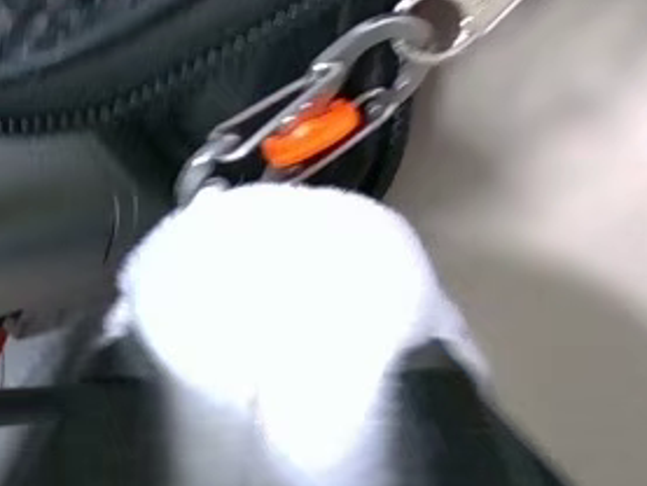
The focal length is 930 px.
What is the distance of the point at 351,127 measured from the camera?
0.118 m

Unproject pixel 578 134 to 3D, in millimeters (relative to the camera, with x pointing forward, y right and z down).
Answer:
(125, 32, -14)

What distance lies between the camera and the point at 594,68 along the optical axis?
125 millimetres

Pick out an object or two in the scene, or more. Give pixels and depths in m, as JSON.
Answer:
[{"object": "white pom-pom", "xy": [276, 414], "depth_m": 0.076}]

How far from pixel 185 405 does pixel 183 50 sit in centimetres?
5.2

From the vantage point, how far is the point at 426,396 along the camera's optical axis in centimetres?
7.6

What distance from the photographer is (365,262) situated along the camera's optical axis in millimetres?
84

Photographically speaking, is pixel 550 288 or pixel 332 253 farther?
pixel 550 288

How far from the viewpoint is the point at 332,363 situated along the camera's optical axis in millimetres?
78

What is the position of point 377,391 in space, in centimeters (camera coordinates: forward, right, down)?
(7.7, 0.4, 1.2)

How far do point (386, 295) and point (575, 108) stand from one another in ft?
0.180

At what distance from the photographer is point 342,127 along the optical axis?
11.7 centimetres

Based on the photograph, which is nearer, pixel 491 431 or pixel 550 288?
pixel 491 431

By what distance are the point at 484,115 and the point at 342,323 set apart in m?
0.058

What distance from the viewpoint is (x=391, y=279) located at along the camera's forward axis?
0.275 feet

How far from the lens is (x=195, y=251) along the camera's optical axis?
8.5 centimetres

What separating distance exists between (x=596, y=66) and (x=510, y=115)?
0.039 feet
